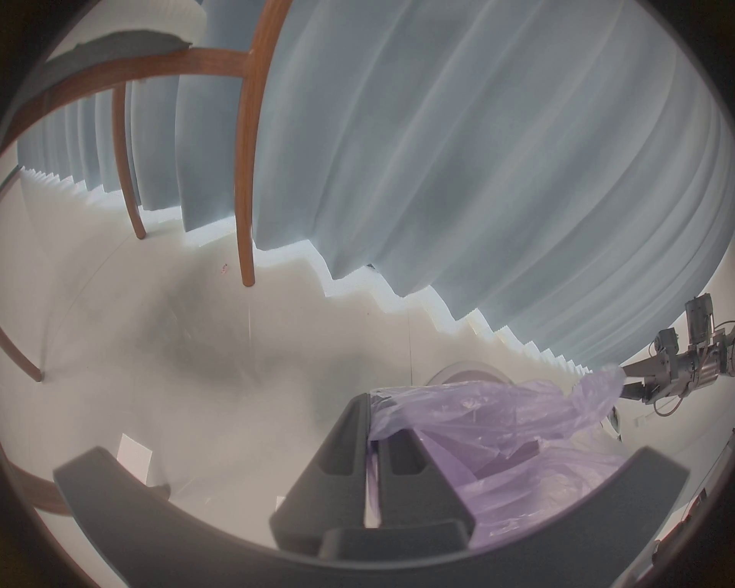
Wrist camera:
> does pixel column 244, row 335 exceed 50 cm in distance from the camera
No.
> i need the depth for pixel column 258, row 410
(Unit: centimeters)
Its depth is about 27.3 cm.
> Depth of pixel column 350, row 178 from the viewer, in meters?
It's roughly 0.353 m from the lens.
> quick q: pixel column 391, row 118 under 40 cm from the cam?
Yes.
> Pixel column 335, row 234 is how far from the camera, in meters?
0.425 m.
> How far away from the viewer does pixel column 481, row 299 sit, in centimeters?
I'd say 50.4 cm.
